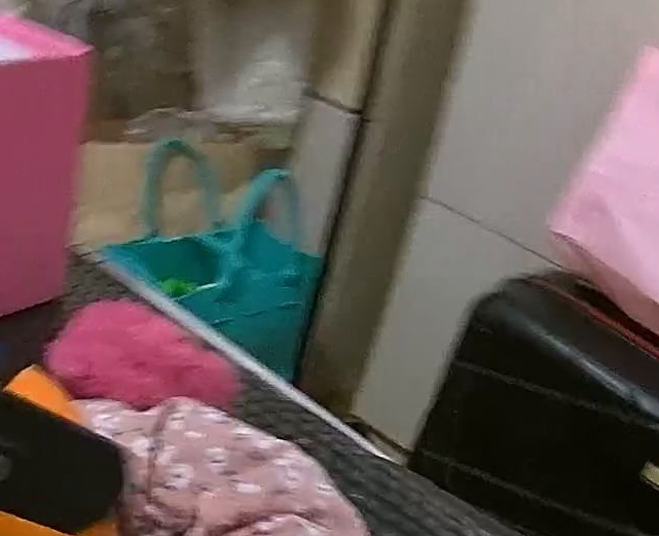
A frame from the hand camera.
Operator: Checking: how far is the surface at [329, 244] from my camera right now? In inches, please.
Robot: 35.8 in.
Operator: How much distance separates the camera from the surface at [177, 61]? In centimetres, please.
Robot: 137.7 cm.
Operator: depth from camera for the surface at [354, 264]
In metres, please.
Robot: 1.108 m.
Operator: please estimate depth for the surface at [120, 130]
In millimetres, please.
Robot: 1191 mm.
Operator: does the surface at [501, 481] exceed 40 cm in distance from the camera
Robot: Yes.
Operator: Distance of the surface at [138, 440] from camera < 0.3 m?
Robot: Yes.
